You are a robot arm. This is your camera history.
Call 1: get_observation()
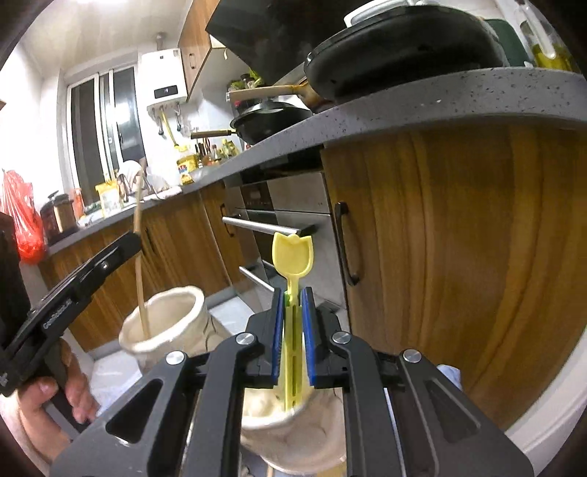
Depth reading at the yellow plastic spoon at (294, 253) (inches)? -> 5.3 inches or so.
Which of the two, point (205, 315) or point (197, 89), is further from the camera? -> It's point (197, 89).
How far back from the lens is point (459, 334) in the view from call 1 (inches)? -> About 9.1 inches.
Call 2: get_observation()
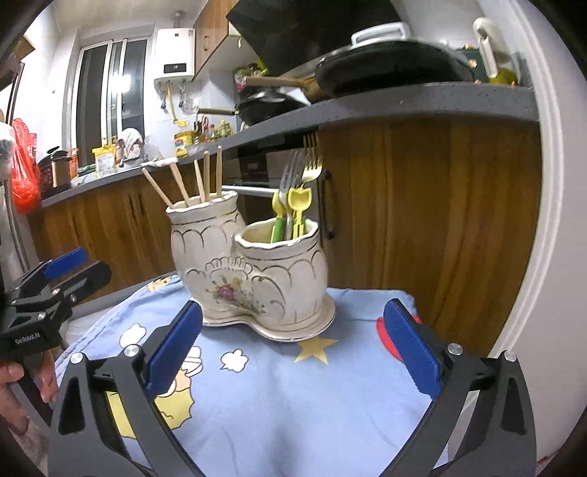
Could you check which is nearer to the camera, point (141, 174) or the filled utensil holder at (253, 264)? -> It's the filled utensil holder at (253, 264).
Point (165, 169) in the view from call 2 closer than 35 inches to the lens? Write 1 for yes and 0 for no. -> 0
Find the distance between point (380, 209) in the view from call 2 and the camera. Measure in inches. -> That's 15.0 inches.
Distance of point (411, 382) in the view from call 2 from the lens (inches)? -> Around 6.0 inches.
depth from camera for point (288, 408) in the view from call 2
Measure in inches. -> Its depth is about 5.9 inches.
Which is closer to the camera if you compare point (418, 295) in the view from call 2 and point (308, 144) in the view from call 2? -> That would be point (418, 295) in the view from call 2.
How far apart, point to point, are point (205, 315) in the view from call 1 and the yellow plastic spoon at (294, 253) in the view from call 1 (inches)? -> approx 3.2 inches
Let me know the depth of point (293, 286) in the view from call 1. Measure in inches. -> Looks like 4.9 inches.
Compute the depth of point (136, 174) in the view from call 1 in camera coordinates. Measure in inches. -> Close to 50.1 inches.
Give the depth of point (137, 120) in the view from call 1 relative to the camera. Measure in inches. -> 56.4 inches or so.
